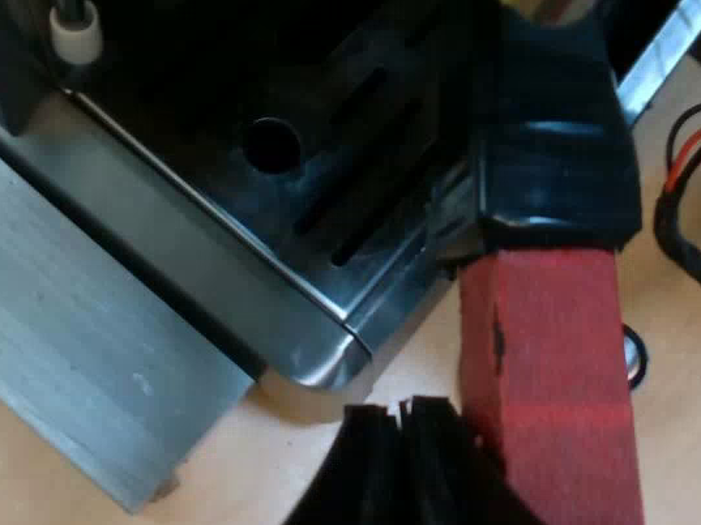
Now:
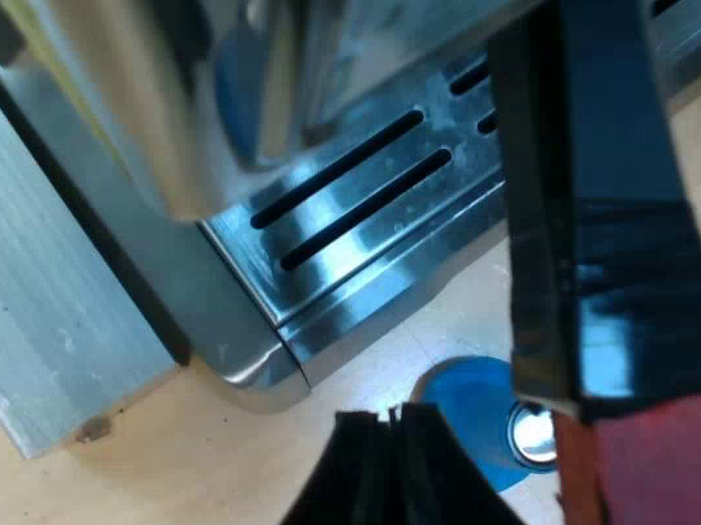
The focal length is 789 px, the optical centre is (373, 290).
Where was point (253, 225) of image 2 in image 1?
[298, 232]
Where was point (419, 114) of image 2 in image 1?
[415, 101]
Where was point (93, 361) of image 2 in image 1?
[174, 398]
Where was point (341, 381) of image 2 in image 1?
[387, 379]
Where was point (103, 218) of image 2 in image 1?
[149, 258]
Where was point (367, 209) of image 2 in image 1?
[393, 196]
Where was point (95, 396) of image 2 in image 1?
[186, 432]
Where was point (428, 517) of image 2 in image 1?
on the gripper
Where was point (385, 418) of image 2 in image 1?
on the gripper
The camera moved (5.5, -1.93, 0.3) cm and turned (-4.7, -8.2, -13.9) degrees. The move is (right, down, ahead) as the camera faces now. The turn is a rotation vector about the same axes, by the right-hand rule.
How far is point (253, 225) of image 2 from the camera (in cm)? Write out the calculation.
Match in image 1: (298, 232)
Lens distortion: small
With the camera's turn undone = (298, 232) rotated by (4.7, 8.2, 13.9) degrees = (434, 164)
Shift in x = 434 - 253 = 181 px
Pixels from centre = 434 - 373 = 61 px
Depth = (focal length * move right - pixels from centre * move ahead) / shift = (789 * 5.5 - 61 * 0.3) / 181 = (4339.5 - 18.3) / 181 = 4321.2 / 181 = 23.9 cm
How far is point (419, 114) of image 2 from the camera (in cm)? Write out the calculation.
Match in image 1: (415, 101)
Lens distortion: small
With the camera's turn undone = (415, 101) rotated by (4.7, 8.2, 13.9) degrees = (586, 57)
Shift in x = 586 - 419 = 167 px
Pixels from centre = 586 - 373 = 213 px
Depth = (focal length * move right - pixels from centre * move ahead) / shift = (789 * 5.5 - 213 * 0.3) / 167 = (4339.5 - 63.9) / 167 = 4275.6 / 167 = 25.6 cm
